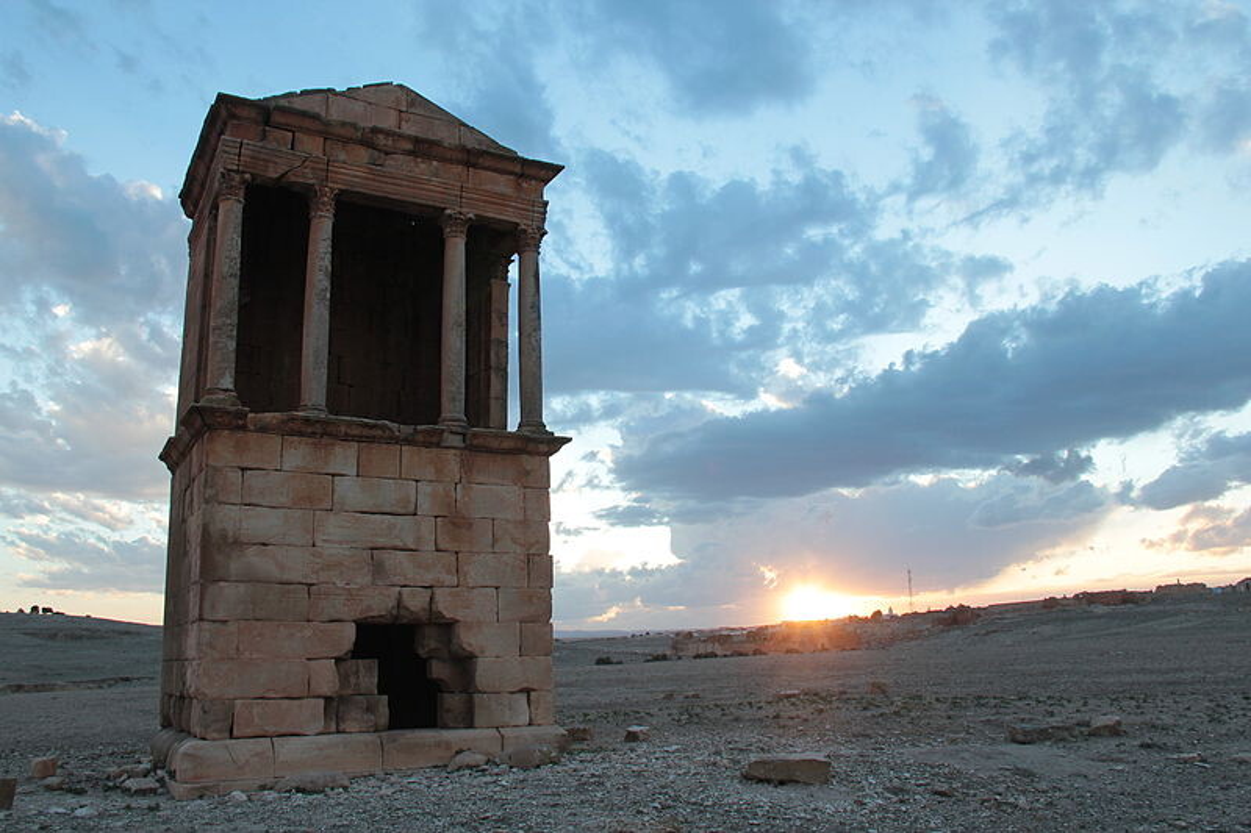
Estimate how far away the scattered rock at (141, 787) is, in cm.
959.8
